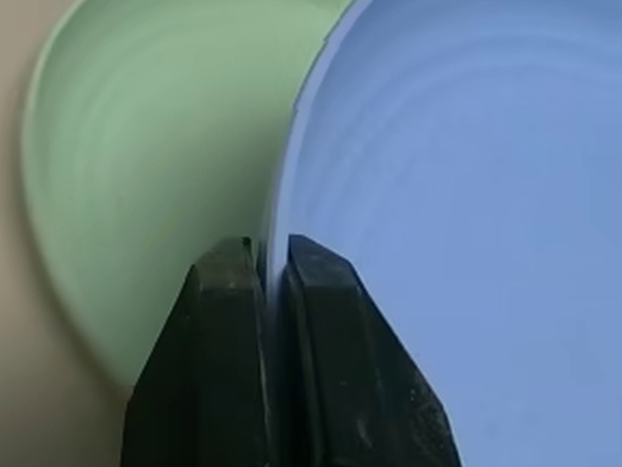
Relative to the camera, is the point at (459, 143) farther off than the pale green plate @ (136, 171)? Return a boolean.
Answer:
False
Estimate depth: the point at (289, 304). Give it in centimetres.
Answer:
About 10 centimetres.
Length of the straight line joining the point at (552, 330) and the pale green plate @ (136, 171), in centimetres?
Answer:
I get 12 centimetres.
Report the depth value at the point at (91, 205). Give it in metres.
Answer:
It's about 0.22 metres away.
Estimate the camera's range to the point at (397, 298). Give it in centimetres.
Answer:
Its depth is about 16 centimetres.
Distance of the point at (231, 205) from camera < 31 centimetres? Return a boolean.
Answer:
True
